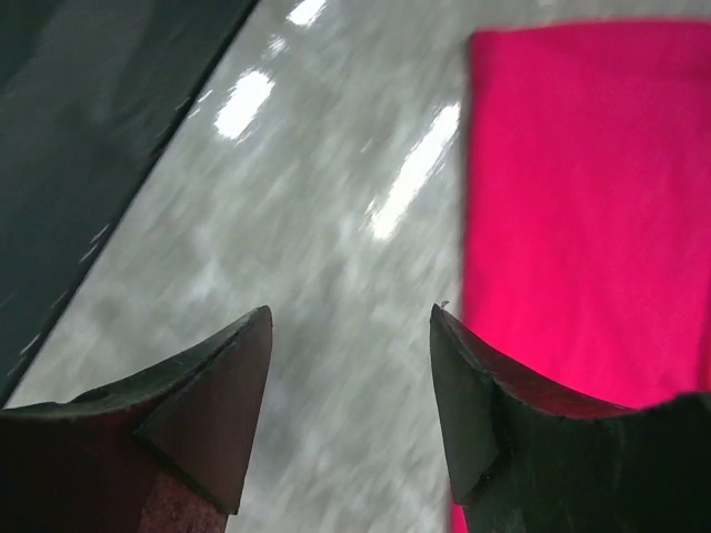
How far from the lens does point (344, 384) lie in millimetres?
240

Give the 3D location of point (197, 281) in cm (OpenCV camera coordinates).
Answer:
(-8.4, 0.9, 22.0)

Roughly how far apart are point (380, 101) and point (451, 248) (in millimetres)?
86

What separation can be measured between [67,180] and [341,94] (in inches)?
5.38

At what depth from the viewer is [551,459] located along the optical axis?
0.052 metres

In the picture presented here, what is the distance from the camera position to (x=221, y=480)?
9.9cm

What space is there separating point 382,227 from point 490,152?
7.0 cm

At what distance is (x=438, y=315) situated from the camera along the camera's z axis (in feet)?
0.443

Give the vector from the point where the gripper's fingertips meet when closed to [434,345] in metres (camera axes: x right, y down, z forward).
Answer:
(0.027, 0.007, -0.012)

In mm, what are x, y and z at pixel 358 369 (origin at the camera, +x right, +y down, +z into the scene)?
(-3, 58, 240)

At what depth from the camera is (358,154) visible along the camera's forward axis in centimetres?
22.5

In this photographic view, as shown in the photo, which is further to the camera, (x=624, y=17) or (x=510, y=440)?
(x=624, y=17)

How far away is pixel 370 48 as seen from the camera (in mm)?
219

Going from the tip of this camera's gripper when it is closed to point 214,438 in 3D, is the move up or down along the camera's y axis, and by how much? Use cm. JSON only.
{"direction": "down", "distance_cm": 1.9}

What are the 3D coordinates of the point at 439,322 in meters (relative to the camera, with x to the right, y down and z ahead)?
(0.022, 0.017, 0.129)

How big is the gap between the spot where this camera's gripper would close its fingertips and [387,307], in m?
0.091

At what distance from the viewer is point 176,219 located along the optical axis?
21.5 centimetres

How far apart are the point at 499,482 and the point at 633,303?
0.232m

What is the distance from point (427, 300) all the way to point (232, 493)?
0.155 meters

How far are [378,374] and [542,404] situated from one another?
0.588ft

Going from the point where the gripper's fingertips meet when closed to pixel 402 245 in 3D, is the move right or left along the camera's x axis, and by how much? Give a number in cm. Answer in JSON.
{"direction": "right", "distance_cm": 2.6}

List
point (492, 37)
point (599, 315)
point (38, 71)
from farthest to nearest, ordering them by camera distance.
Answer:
point (599, 315), point (492, 37), point (38, 71)

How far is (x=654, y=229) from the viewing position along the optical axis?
9.96 inches

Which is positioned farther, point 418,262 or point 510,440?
point 418,262

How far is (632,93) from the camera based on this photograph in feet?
0.791

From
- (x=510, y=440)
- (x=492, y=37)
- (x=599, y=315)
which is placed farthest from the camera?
(x=599, y=315)

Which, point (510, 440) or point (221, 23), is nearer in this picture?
point (510, 440)
